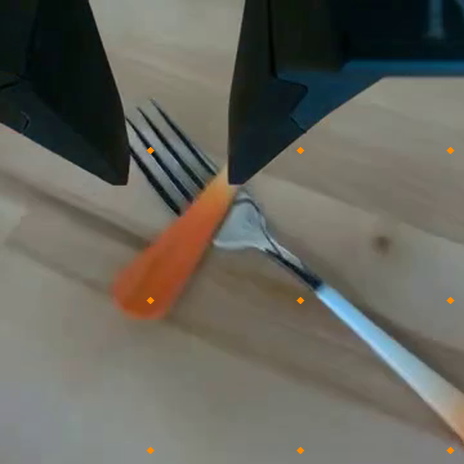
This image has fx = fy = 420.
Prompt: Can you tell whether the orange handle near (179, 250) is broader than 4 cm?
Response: No

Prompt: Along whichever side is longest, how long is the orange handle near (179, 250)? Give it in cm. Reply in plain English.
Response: Taking its longest dimension, the orange handle near (179, 250) measures about 4.9 cm.

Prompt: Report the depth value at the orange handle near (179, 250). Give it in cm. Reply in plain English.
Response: From the viewpoint of this photo, the orange handle near (179, 250) is 13.2 cm away.

